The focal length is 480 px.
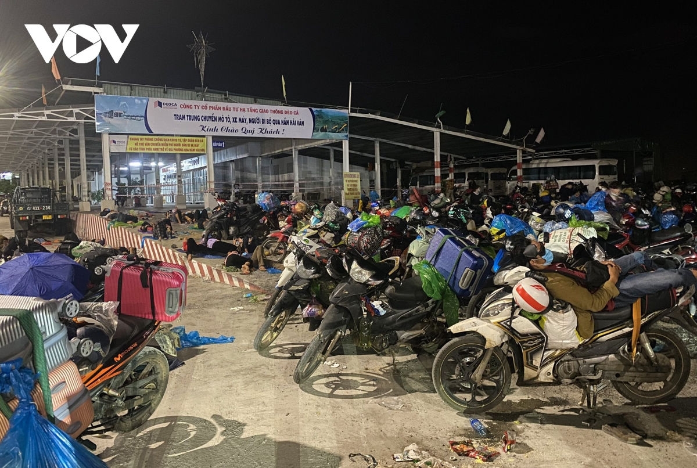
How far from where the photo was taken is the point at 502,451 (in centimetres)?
317

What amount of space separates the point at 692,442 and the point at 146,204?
102 feet

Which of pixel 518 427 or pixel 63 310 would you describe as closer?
pixel 63 310

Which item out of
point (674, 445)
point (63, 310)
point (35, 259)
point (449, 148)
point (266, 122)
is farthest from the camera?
point (449, 148)

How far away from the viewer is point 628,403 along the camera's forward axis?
3.80m

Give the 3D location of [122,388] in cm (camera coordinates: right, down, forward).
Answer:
(-154, 105, 325)

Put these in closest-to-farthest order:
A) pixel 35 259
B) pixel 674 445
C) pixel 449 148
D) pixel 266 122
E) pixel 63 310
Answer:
pixel 63 310 < pixel 674 445 < pixel 35 259 < pixel 266 122 < pixel 449 148

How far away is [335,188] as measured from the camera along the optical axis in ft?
87.7

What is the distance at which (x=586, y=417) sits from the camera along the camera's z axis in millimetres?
3592

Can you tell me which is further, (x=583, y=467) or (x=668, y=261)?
(x=668, y=261)

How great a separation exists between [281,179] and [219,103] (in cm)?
1478

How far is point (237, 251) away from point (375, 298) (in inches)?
271

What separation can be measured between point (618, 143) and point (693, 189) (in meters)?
11.4

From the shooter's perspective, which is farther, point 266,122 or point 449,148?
point 449,148

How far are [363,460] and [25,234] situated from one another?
1887 cm

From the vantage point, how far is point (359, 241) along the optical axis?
5.73 metres

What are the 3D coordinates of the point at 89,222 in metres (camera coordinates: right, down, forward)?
(-8.97, -0.39, 16.61)

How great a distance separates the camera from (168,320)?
336 centimetres

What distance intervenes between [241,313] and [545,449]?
4.60 metres

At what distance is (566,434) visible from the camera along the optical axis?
3.36 metres

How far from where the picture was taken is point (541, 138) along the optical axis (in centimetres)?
2823

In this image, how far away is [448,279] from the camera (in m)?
4.73

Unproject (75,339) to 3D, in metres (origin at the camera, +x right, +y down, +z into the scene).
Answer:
(-1.55, 0.60, 2.72)
